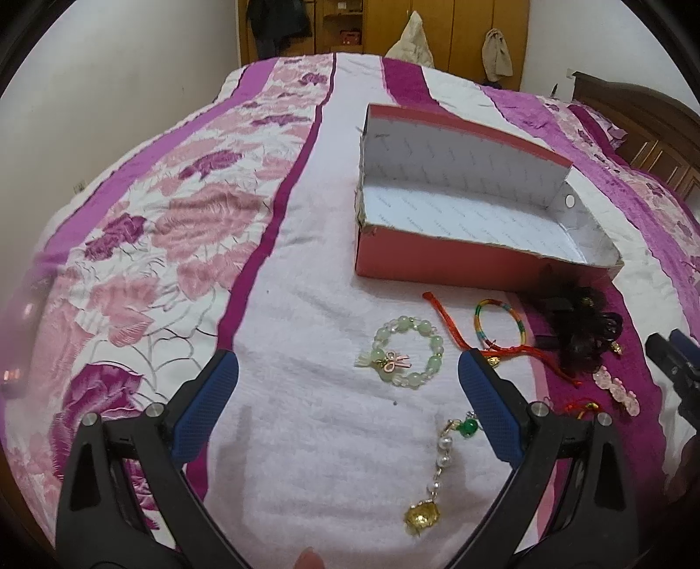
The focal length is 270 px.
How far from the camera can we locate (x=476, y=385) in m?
0.087

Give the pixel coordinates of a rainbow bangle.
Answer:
(503, 324)

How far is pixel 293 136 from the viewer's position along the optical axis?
0.362 metres

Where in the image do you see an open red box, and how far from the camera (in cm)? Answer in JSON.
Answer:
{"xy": [438, 258], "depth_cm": 16.6}

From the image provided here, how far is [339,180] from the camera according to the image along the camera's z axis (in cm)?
27.9

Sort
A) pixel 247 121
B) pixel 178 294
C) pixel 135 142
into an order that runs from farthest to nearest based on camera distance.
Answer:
pixel 135 142, pixel 247 121, pixel 178 294

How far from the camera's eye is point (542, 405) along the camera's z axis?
61 millimetres

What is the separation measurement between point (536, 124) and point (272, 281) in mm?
1207

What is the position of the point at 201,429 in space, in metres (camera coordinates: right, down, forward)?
(-0.048, 0.050, 0.070)

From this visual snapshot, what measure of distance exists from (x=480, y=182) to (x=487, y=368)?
27.2 cm

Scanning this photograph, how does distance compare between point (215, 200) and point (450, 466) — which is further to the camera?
point (215, 200)

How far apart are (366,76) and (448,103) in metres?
0.334

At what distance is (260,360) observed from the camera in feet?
0.472

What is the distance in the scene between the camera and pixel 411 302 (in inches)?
6.91

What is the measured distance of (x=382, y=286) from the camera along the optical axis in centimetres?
18.3

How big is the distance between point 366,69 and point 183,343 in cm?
114.8

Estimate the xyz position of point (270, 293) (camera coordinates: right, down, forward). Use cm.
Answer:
(-5.1, 1.0, 17.7)

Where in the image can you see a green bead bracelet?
[405,352]

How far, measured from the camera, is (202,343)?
14.7 centimetres

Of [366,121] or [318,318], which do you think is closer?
[318,318]
